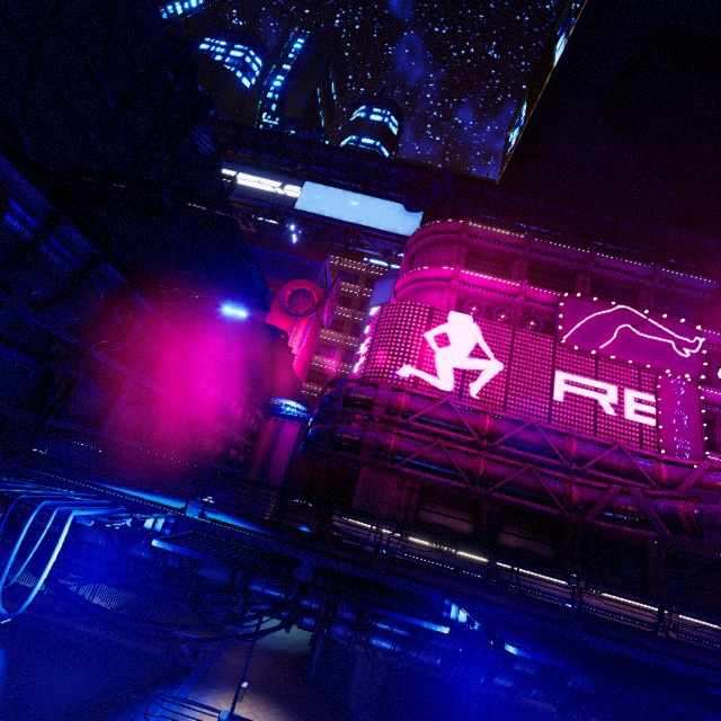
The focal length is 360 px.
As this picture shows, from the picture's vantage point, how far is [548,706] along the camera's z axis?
18.3 meters

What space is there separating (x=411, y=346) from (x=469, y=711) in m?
19.9

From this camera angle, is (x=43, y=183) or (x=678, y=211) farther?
(x=678, y=211)

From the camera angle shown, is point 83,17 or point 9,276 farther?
point 9,276

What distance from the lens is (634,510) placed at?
18.2m

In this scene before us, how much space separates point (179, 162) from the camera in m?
6.67

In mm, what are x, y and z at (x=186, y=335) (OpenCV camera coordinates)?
(-7223, -1052, 14961)

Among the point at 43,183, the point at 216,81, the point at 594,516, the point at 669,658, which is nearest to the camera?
the point at 43,183

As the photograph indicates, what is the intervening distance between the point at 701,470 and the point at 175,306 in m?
27.3

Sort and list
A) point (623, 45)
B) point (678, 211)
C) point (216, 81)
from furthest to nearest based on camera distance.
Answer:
point (216, 81) → point (678, 211) → point (623, 45)

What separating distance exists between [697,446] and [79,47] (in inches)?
1251

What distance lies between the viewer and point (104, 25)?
11.8 feet

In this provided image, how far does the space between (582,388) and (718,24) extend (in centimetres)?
4461

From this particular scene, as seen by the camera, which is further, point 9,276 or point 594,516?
point 594,516

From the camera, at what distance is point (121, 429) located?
13227 mm

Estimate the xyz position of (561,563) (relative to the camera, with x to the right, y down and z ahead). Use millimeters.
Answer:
(11766, 11898, 21094)

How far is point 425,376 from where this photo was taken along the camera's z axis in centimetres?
2320

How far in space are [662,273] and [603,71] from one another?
32.1 meters

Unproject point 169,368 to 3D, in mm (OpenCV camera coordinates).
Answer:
(-7978, 353, 15062)

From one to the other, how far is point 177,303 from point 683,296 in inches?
1408

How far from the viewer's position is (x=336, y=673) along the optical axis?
65.5 ft

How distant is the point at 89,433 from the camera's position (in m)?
11.2

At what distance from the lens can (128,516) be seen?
7.48 m
